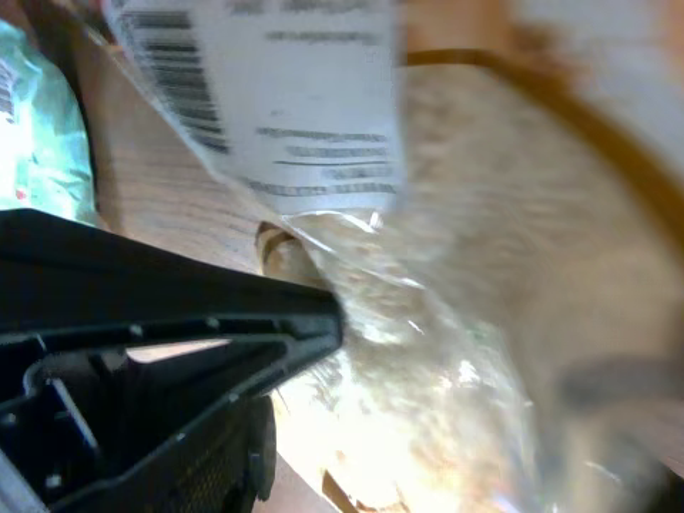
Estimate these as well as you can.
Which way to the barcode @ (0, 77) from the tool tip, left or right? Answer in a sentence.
The lateral correction needed for the barcode @ (0, 77) is to the left.
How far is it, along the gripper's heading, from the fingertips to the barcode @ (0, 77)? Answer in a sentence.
The along-axis distance from the fingertips to the barcode @ (0, 77) works out to 5.3 inches.
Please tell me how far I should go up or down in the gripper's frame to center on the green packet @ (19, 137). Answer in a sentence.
The up/down offset of the green packet @ (19, 137) from the tool axis, in the gripper's frame, is 1.3 inches up.
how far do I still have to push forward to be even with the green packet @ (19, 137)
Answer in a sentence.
Ignoring sideways offset, the green packet @ (19, 137) is ahead of the fingertips along the approach axis by 5.4 inches.
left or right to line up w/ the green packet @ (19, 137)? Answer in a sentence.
In this image, the green packet @ (19, 137) sits on the gripper's left.
